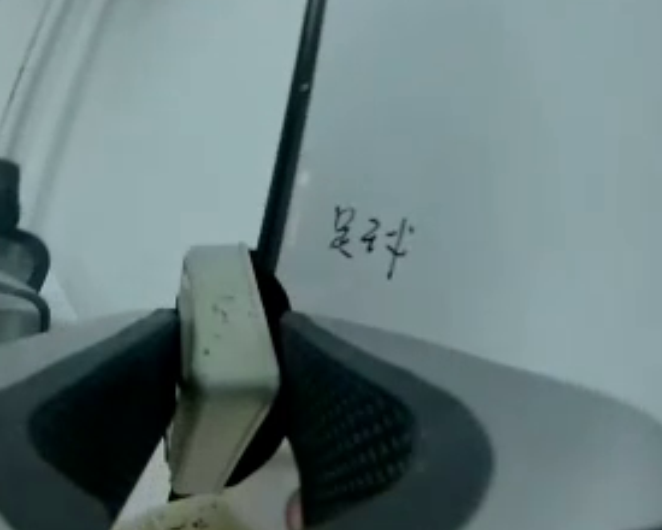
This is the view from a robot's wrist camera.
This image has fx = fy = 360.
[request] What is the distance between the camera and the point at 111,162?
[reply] 124.7 centimetres
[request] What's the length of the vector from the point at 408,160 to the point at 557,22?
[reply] 9.9 centimetres
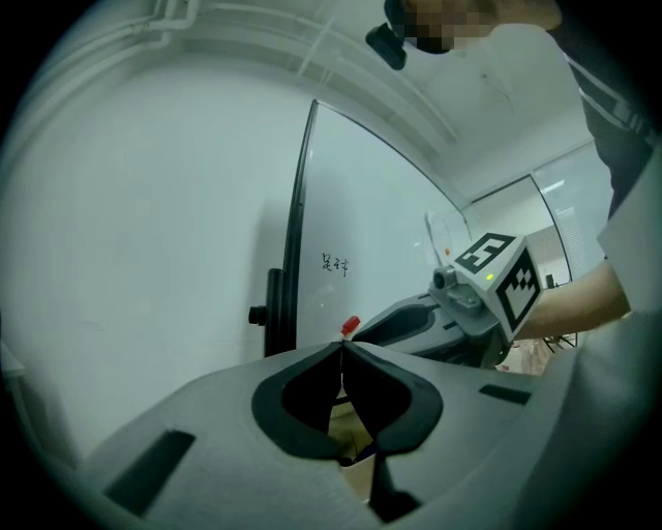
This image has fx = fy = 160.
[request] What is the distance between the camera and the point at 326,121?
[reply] 35.2 centimetres
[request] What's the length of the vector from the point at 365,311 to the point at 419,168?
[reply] 75.5 centimetres
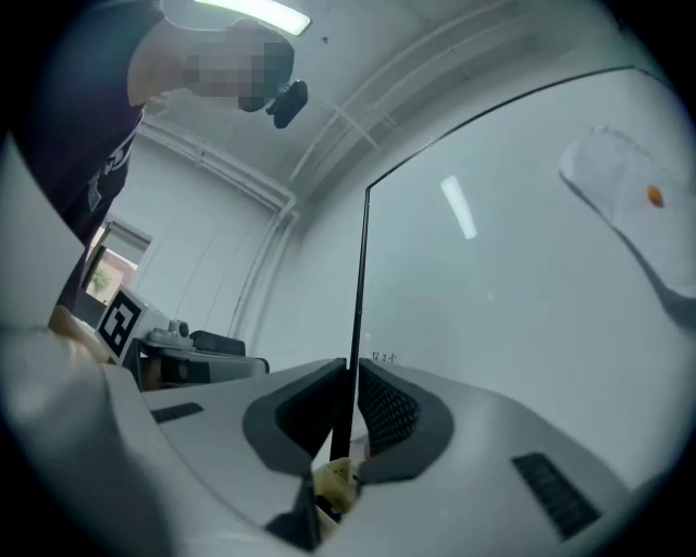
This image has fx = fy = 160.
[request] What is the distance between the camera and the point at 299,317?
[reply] 134.9 centimetres
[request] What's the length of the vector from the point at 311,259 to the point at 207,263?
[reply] 111.5 centimetres
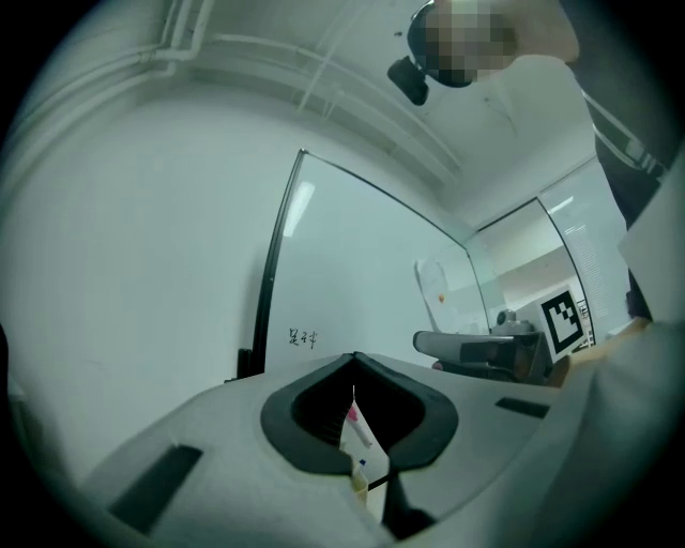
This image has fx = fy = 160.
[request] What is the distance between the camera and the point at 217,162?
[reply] 62.3 centimetres
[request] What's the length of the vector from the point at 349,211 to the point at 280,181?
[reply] 60.4 centimetres
